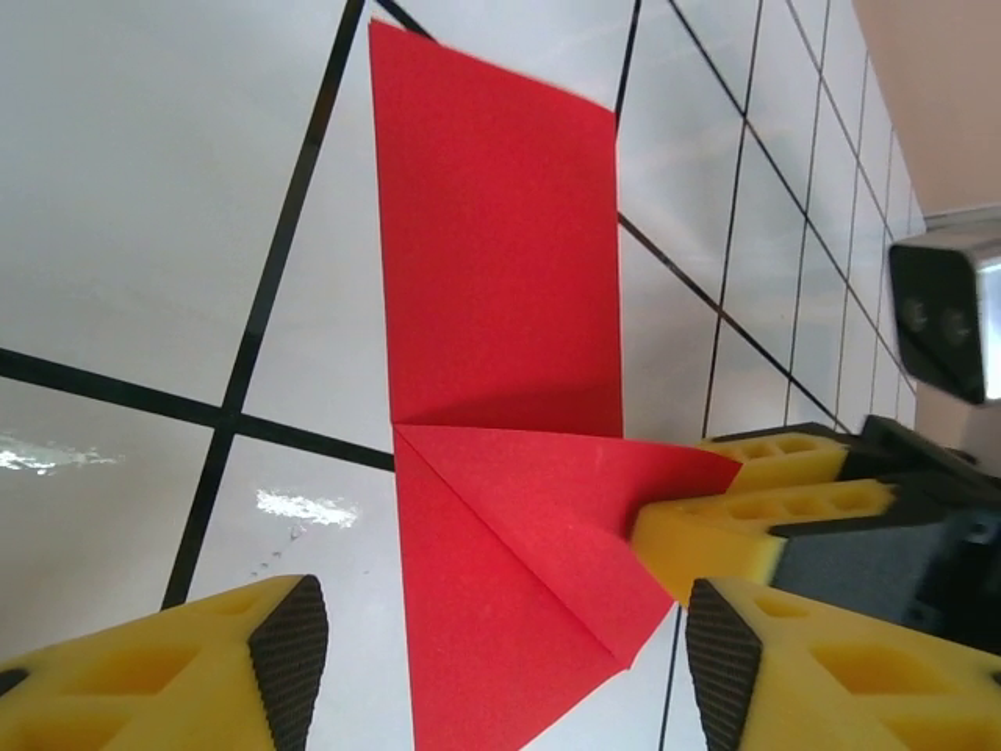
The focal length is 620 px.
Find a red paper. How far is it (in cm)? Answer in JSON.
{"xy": [529, 598], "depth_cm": 17.7}
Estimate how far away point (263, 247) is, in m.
0.119
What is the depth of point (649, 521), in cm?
16.9
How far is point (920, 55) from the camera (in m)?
0.512
